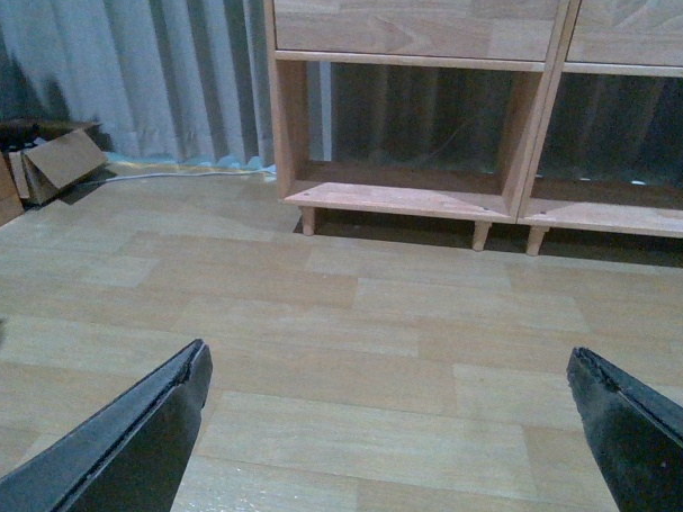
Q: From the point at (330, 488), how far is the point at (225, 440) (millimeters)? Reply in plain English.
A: Best guess: 183 mm.
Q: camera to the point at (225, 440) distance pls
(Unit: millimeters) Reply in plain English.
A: The point at (225, 440) sits about 696 mm away.
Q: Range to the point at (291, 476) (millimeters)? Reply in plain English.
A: 648 mm from the camera.
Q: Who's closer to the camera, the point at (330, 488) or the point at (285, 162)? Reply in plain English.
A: The point at (330, 488) is the nearer one.
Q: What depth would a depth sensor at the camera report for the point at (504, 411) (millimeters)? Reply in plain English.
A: Roughly 749 mm from the viewpoint.
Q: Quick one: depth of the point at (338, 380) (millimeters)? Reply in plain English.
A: Roughly 806 mm from the viewpoint.
